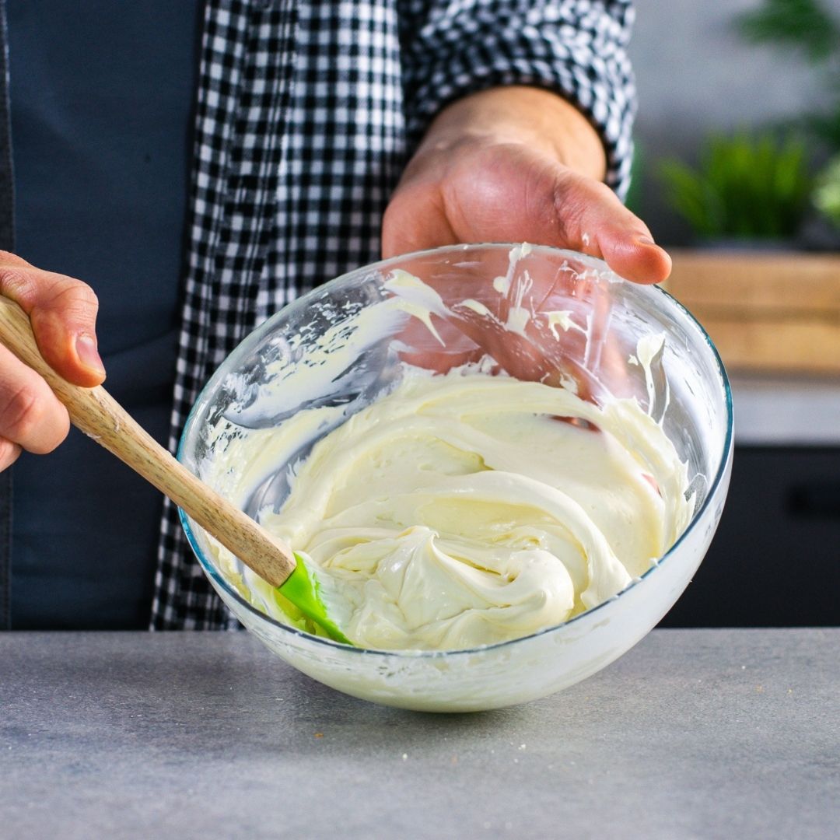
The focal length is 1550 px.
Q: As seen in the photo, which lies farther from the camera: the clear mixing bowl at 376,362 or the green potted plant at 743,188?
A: green potted plant
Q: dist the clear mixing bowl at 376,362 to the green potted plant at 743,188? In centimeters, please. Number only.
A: 81.6
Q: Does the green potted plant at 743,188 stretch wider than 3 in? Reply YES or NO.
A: YES
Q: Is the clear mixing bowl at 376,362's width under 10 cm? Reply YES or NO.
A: NO
